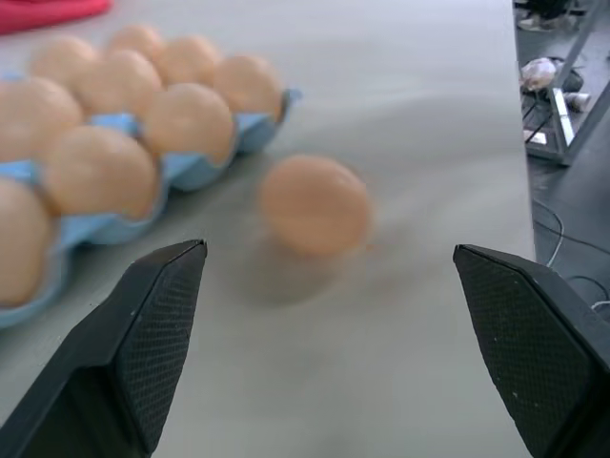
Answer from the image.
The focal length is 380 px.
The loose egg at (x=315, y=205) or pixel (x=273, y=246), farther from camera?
pixel (x=273, y=246)
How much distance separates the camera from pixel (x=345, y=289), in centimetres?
14.6 cm
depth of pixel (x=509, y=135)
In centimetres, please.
23.8 cm
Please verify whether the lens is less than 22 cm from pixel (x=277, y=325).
yes
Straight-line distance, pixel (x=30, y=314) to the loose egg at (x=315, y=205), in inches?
4.1 in
